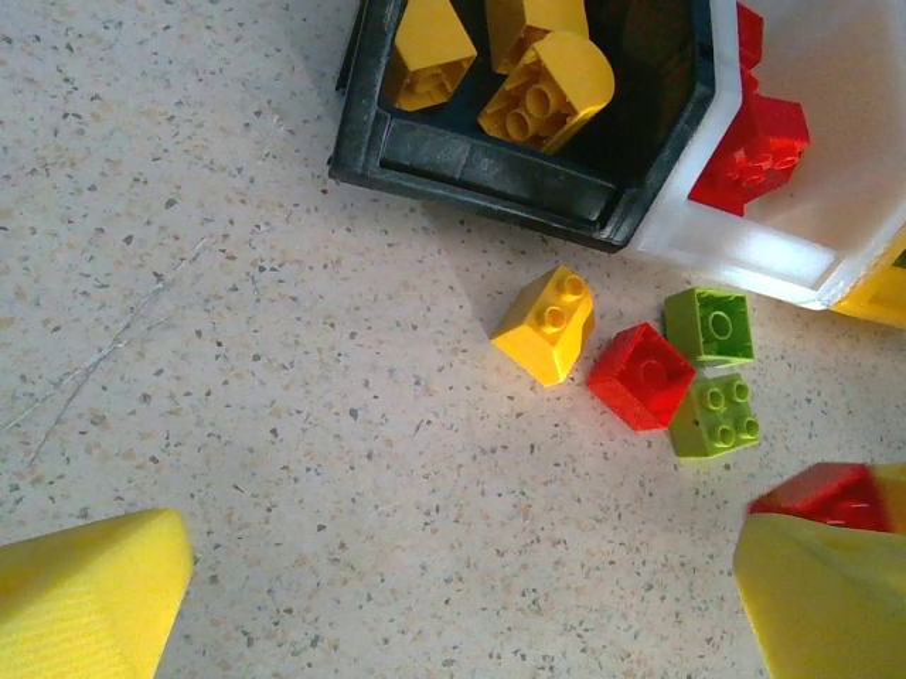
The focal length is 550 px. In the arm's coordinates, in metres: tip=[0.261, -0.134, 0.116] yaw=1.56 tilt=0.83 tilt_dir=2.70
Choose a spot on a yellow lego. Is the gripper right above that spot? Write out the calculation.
Yellow lego: pixel (542, 333)
Spot straight below the gripper: (335, 512)
Offset right in the picture ≈ 0.065 m
Offset up in the picture ≈ 0.064 m
Picture right, in the arm's axes = (cos(yaw), sin(yaw)) = (cos(1.56), sin(1.56)) = (0.011, 1.000)
Picture up, in the arm's axes = (-sin(yaw), cos(yaw)) = (-1.000, 0.011)
Move = offset right × picture right + offset up × picture up = 0.065 × (0.011, 1.000) + 0.064 × (-1.000, 0.011) = (-0.063, 0.066) m
New position = tip + move = (0.261, -0.134) + (-0.063, 0.066) = (0.198, -0.068) m
Distance to move = √((-0.063)² + 0.066²) = 0.091 m
Lined up (within 0.02 m)? 0.091 ≥ 0.02, so no
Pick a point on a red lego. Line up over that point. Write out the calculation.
Red lego: pixel (643, 378)
Spot straight below the gripper: (335, 512)
Offset right in the picture ≈ 0.116 m
Offset up in the picture ≈ 0.052 m
Picture right, in the arm's axes = (cos(yaw), sin(yaw)) = (cos(1.56), sin(1.56)) = (0.011, 1.000)
Picture up, in the arm's axes = (-sin(yaw), cos(yaw)) = (-1.000, 0.011)
Move = offset right × picture right + offset up × picture up = 0.116 × (0.011, 1.000) + 0.052 × (-1.000, 0.011) = (-0.051, 0.117) m
New position = tip + move = (0.261, -0.134) + (-0.051, 0.117) = (0.210, -0.017) m
Distance to move = √((-0.051)² + 0.117²) = 0.128 m
Already lined up (within 0.02 m)? 0.128 ≥ 0.02, so no
